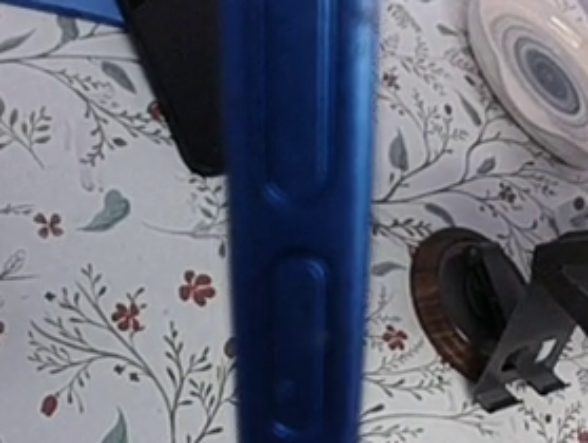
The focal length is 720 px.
the spot at pixel [572, 123] to the spot at pixel [108, 144] straight line (millimetres) ... 379
distant one of the spot at pixel [163, 271], the spot at pixel [572, 123] ... spot at pixel [572, 123]
estimated 3D distance, the spot at pixel [163, 271] to the spot at pixel [74, 20] (millimetres) ... 142
lens-to-spot at pixel [380, 294] distance (millimetres) ... 358
